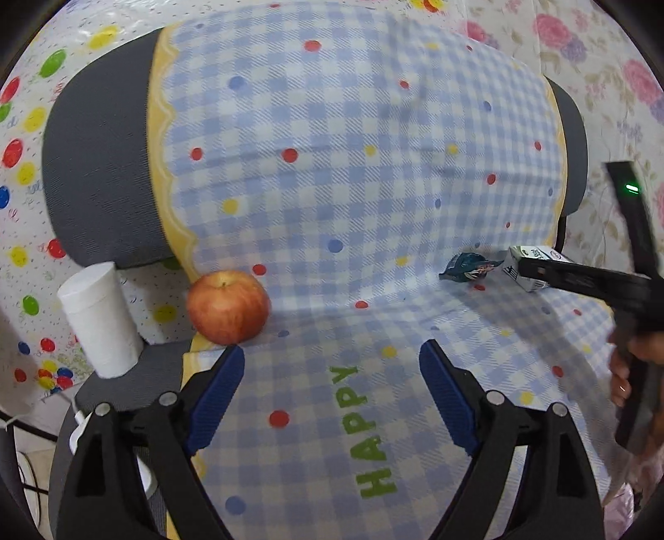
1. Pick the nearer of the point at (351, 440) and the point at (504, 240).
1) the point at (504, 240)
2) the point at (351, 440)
2
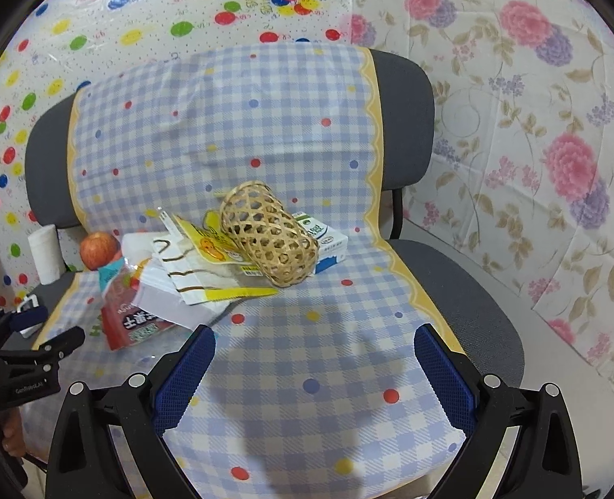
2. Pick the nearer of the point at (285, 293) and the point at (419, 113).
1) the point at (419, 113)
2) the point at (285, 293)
2
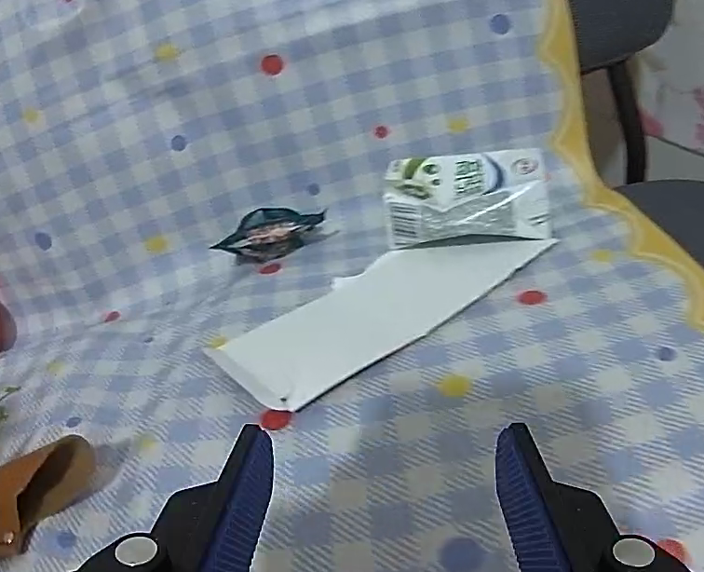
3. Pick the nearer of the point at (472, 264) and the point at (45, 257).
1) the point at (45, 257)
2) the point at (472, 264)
2
